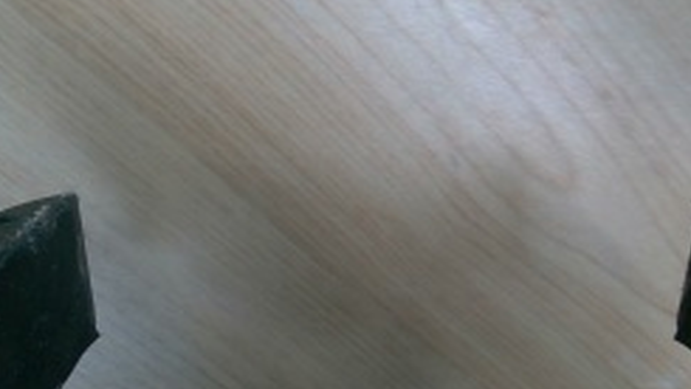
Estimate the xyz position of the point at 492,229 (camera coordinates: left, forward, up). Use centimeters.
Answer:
(-2.9, 12.1, -0.7)

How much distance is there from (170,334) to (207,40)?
0.056m

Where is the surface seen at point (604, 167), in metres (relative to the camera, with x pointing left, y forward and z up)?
(-0.051, 0.121, 0.005)

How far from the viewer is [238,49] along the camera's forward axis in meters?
0.109

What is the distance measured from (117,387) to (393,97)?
0.077 m

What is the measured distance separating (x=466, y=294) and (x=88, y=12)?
0.285 feet

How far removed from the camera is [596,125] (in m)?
0.119

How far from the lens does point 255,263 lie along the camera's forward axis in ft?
0.384

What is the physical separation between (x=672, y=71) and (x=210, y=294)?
0.326 feet

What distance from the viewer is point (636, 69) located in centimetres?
11.8

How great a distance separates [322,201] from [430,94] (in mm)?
28

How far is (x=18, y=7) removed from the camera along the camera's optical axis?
0.339 feet

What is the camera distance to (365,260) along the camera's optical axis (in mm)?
119

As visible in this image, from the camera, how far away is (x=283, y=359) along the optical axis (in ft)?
0.398

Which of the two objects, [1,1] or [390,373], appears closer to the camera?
[1,1]

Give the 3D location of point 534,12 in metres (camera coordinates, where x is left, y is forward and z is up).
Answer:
(-0.035, 0.114, 0.034)

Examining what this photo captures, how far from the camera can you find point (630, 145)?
12.0 cm

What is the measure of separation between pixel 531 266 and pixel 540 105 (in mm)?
32

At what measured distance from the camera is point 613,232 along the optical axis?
12.3cm
